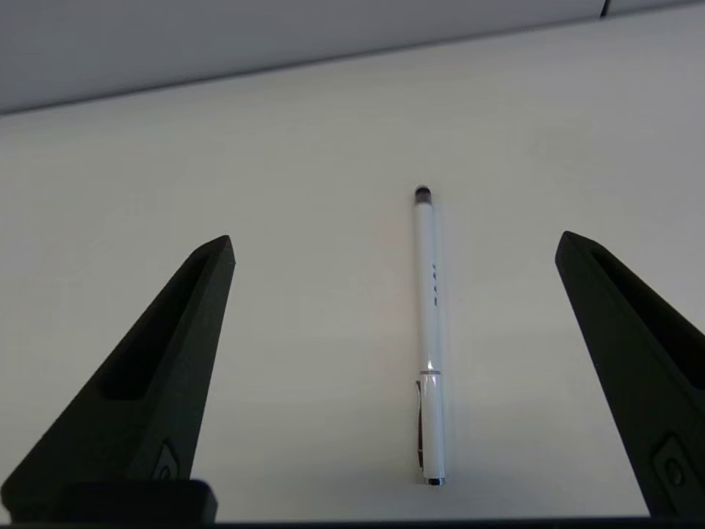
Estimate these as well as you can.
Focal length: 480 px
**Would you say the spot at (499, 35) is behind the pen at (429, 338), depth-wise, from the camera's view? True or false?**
true

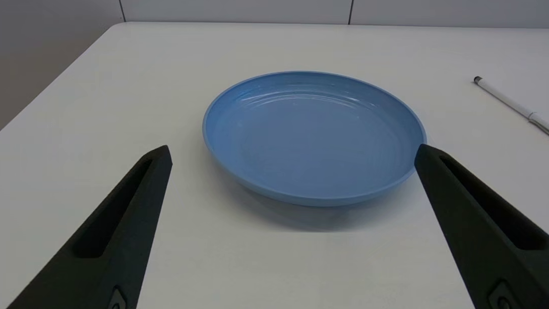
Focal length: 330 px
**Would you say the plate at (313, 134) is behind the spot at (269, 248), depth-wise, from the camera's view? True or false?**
true

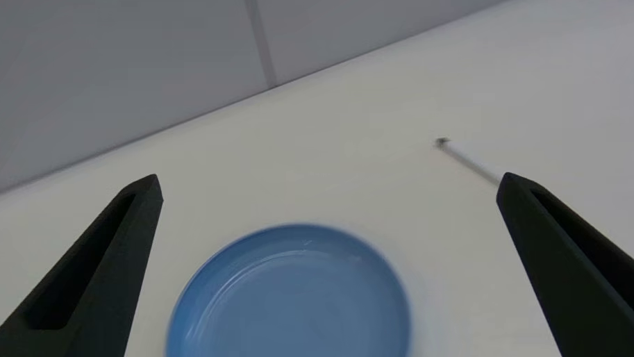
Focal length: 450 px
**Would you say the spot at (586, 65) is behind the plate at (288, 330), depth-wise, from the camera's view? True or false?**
true

